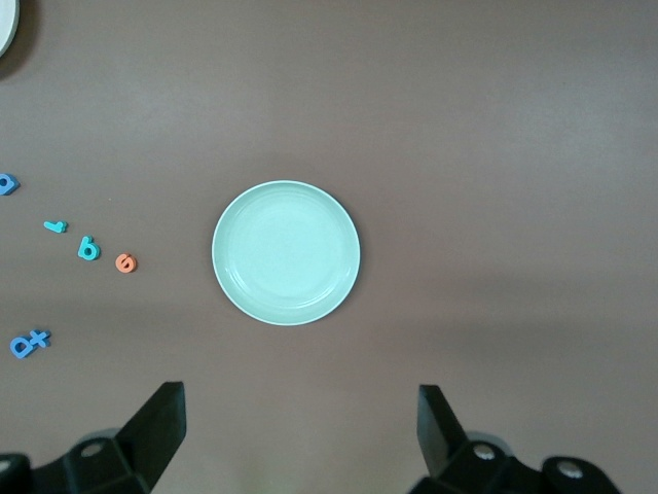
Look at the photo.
Q1. Which sits in front relative to the camera, pixel x=56, y=409 or pixel x=292, y=183?
A1. pixel x=292, y=183

Q2. Judging from the image, how far is pixel x=87, y=33 from pixel x=193, y=411? (Unit: centimeters) Digits only.
A2. 54.9

Q3. Which one is more distant from the lens: pixel x=87, y=33 or pixel x=193, y=411?
A3. pixel x=193, y=411

Q4. how far between pixel x=56, y=409 and pixel x=97, y=30
(Unit: centimeters) Digits only.
A4. 55.7

Q5. Could you estimate how far pixel x=40, y=135 is from the camera? (Unit: centimeters) Digits only.
A5. 53.9

Q6. Give me the range from the camera to pixel x=97, y=30. (Unit: centimeters) Digits only.
A6. 51.3

Q7. Compute the depth of pixel x=293, y=196 in camera coordinates. (Unit: centimeters) Digits only.
A7. 53.3

